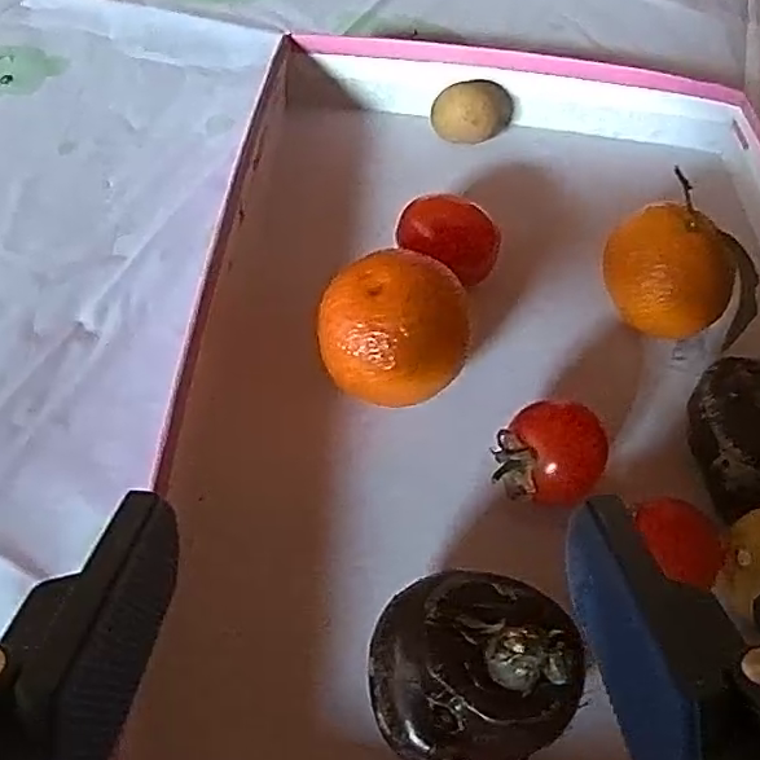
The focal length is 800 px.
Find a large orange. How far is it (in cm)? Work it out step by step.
Position in the image: (392, 312)
Edges: (392, 249), (392, 405)
Size in the image = 405 - 249 = 156 px
True size: about 3.9 cm
Distance = focal length * true size / size in the image = 800 * 3.9 / 156 = 20.0 cm
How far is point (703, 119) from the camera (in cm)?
29.7
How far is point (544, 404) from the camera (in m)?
0.19
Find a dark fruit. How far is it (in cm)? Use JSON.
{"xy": [473, 658], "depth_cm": 14.2}
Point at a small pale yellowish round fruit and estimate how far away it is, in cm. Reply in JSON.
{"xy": [473, 114], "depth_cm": 28.3}
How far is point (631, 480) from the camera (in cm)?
20.0
